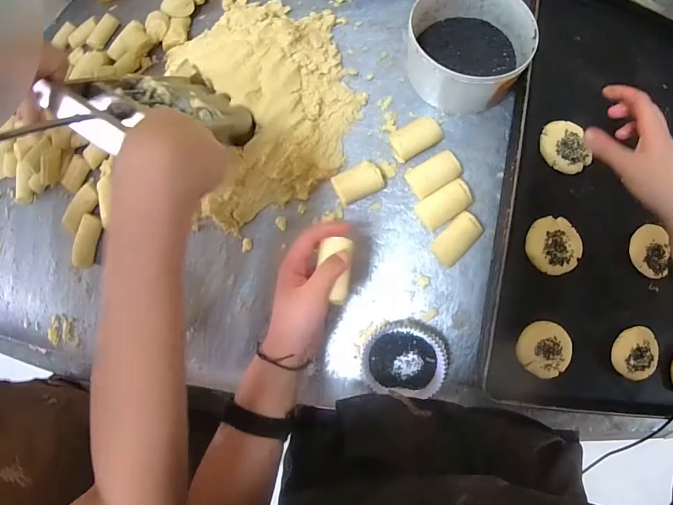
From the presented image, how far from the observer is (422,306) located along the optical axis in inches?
20.60

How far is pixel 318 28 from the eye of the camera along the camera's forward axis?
0.548 m

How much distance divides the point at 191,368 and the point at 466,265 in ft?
1.293

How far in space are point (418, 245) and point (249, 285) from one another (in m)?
0.222

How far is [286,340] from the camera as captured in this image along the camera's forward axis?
1.307 ft

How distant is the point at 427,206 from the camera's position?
0.508 metres

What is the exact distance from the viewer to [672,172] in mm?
273

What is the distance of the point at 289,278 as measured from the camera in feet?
1.375

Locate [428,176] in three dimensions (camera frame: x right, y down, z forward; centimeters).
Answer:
(10.5, -9.1, 49.7)

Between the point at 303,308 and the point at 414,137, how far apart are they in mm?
247

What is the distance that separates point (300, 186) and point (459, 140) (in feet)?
0.694

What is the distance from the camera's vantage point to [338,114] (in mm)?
536

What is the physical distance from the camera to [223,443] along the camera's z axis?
0.375 meters

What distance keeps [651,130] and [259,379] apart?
424 millimetres

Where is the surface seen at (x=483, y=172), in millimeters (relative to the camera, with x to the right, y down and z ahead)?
(183, -106, 524)

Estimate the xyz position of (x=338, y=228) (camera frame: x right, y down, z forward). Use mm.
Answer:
(2, -24, 433)

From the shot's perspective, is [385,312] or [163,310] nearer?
[163,310]

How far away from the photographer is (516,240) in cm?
46.6

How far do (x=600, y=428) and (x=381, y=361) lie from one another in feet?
1.044
